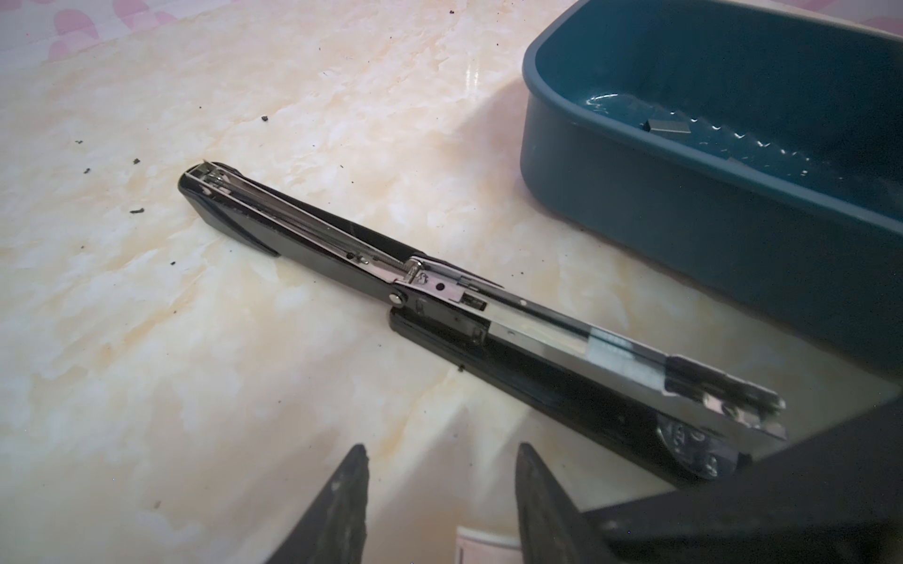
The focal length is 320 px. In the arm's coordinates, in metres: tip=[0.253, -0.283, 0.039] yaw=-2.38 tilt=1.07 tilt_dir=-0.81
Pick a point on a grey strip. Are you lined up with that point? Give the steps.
Grey strip: at (626, 358)
Where the gripper would land if lowered straight down: (437, 475)
Error right in the picture ≈ 0.068 m
Error up in the picture ≈ 0.031 m
Picture right, in the arm's axes = (cos(yaw), sin(yaw)) = (cos(-2.38), sin(-2.38)) = (-0.724, -0.690)
Picture up, in the arm's axes = (-sin(yaw), cos(yaw)) = (0.690, -0.724)
Move = error right × picture right + error up × picture up = 0.068 × (-0.724, -0.690) + 0.031 × (0.690, -0.724) = (-0.028, -0.069) m
Target = tip + move = (0.253, -0.283) + (-0.028, -0.069) = (0.225, -0.352) m
Distance to move = √((-0.028)² + (-0.069)²) = 0.074 m
Lined up (within 0.02 m)? 0.074 ≥ 0.02, so no
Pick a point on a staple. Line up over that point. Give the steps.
Staple: at (667, 127)
Where the gripper would land if lowered straight down: (437, 475)
Error right in the picture ≈ 0.170 m
Error up in the picture ≈ 0.204 m
Picture right, in the arm's axes = (cos(yaw), sin(yaw)) = (cos(-2.38), sin(-2.38)) = (-0.724, -0.690)
Picture up, in the arm's axes = (-sin(yaw), cos(yaw)) = (0.690, -0.724)
Move = error right × picture right + error up × picture up = 0.170 × (-0.724, -0.690) + 0.204 × (0.690, -0.724) = (0.018, -0.265) m
Target = tip + move = (0.253, -0.283) + (0.018, -0.265) = (0.271, -0.548) m
Distance to move = √(0.018² + (-0.265)²) = 0.266 m
Lined up already (within 0.02 m)? 0.266 ≥ 0.02, so no
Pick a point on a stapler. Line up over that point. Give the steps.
Stapler: at (440, 293)
Where the gripper would land if lowered straight down: (437, 475)
Error right in the picture ≈ 0.001 m
Error up in the picture ≈ 0.061 m
Picture right, in the arm's axes = (cos(yaw), sin(yaw)) = (cos(-2.38), sin(-2.38)) = (-0.724, -0.690)
Picture up, in the arm's axes = (-sin(yaw), cos(yaw)) = (0.690, -0.724)
Move = error right × picture right + error up × picture up = 0.001 × (-0.724, -0.690) + 0.061 × (0.690, -0.724) = (0.041, -0.045) m
Target = tip + move = (0.253, -0.283) + (0.041, -0.045) = (0.294, -0.328) m
Distance to move = √(0.041² + (-0.045)²) = 0.061 m
Lined up already (within 0.02 m)? 0.061 ≥ 0.02, so no
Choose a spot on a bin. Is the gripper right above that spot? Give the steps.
Bin: at (685, 220)
Where the gripper would land if lowered straight down: (437, 475)
Error right in the picture ≈ 0.110 m
Error up in the picture ≈ 0.087 m
Picture right, in the arm's axes = (cos(yaw), sin(yaw)) = (cos(-2.38), sin(-2.38)) = (-0.724, -0.690)
Picture up, in the arm's axes = (-sin(yaw), cos(yaw)) = (0.690, -0.724)
Move = error right × picture right + error up × picture up = 0.110 × (-0.724, -0.690) + 0.087 × (0.690, -0.724) = (-0.020, -0.139) m
Target = tip + move = (0.253, -0.283) + (-0.020, -0.139) = (0.233, -0.422) m
Distance to move = √((-0.020)² + (-0.139)²) = 0.140 m
Lined up (within 0.02 m)? 0.140 ≥ 0.02, so no
